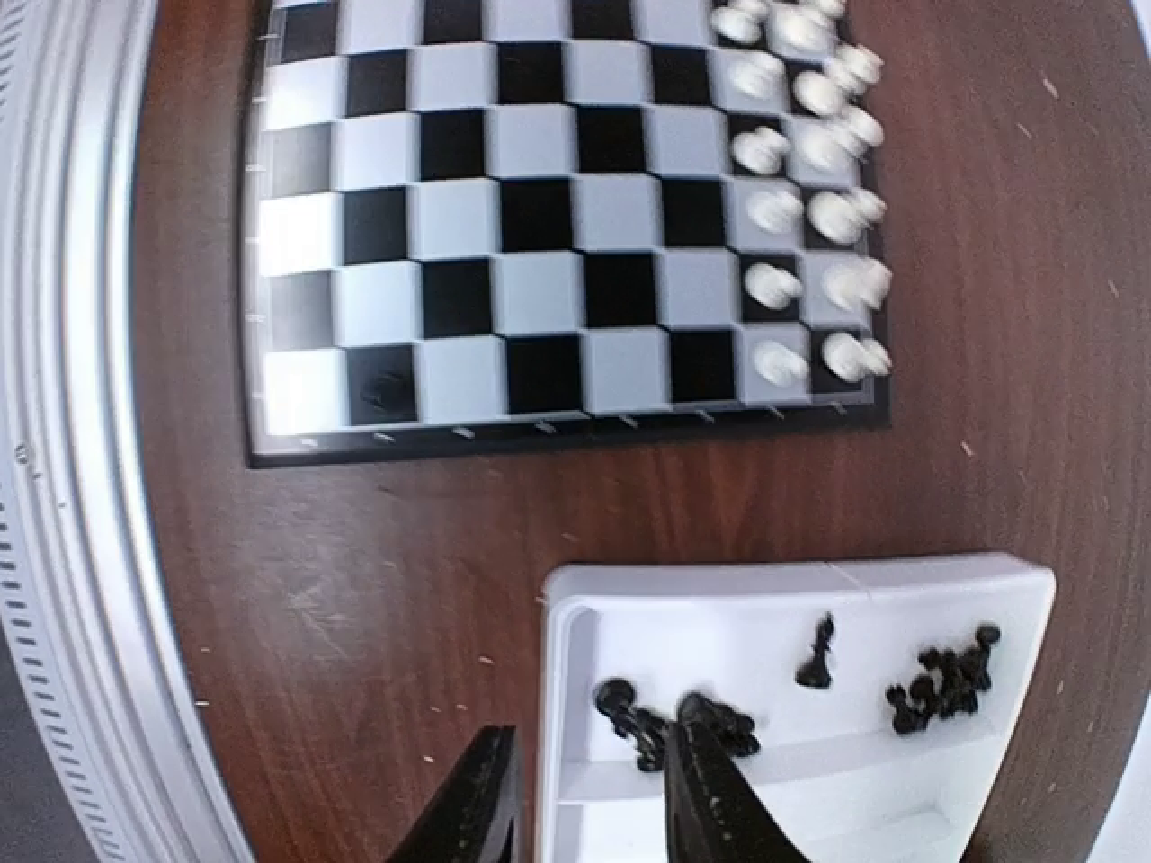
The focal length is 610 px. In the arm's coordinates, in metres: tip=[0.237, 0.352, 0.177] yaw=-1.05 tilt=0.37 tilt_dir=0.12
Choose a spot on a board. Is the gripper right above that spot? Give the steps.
Board: pixel (500, 243)
Where the gripper would land: (534, 530)
Error right in the image: about -0.011 m
Error up in the image: about 0.117 m
Image right, in the arm's axes = (cos(yaw), sin(yaw)) = (cos(-1.05), sin(-1.05)) = (0.498, -0.867)
Image up, in the arm's axes = (-sin(yaw), cos(yaw)) = (0.867, 0.498)
Move = error right * image right + error up * image up = -0.011 * (0.498, -0.867) + 0.117 * (0.867, 0.498) = (0.096, 0.068) m
Target = tip + move = (0.237, 0.352) + (0.096, 0.068) = (0.333, 0.420) m
Length of the move = sqrt(0.096^2 + 0.068^2) = 0.118 m
Lined up (within 0.02 m)? 0.118 >= 0.02, so no
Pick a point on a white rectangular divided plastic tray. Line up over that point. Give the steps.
White rectangular divided plastic tray: pixel (856, 791)
Where the gripper would land: (534, 530)
Error right in the image: about 0.181 m
Error up in the image: about -0.180 m
Image right, in the arm's axes = (cos(yaw), sin(yaw)) = (cos(-1.05), sin(-1.05)) = (0.498, -0.867)
Image up, in the arm's axes = (-sin(yaw), cos(yaw)) = (0.867, 0.498)
Move = error right * image right + error up * image up = 0.181 * (0.498, -0.867) + (-0.180) * (0.867, 0.498) = (-0.066, -0.247) m
Target = tip + move = (0.237, 0.352) + (-0.066, -0.247) = (0.171, 0.105) m
Length of the move = sqrt((-0.066)^2 + (-0.247)^2) = 0.256 m
Lined up already (within 0.02 m)? 0.256 >= 0.02, so no
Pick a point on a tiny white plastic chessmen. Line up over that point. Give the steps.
Tiny white plastic chessmen: pixel (853, 358)
Where the gripper would land: (534, 530)
Error right in the image: about 0.138 m
Error up in the image: about 0.071 m
Image right, in the arm's axes = (cos(yaw), sin(yaw)) = (cos(-1.05), sin(-1.05)) = (0.498, -0.867)
Image up, in the arm's axes = (-sin(yaw), cos(yaw)) = (0.867, 0.498)
Move = error right * image right + error up * image up = 0.138 * (0.498, -0.867) + 0.071 * (0.867, 0.498) = (0.130, -0.084) m
Target = tip + move = (0.237, 0.352) + (0.130, -0.084) = (0.367, 0.268) m
Length of the move = sqrt(0.130^2 + (-0.084)^2) = 0.155 m
Lined up already (within 0.02 m)? 0.155 >= 0.02, so no
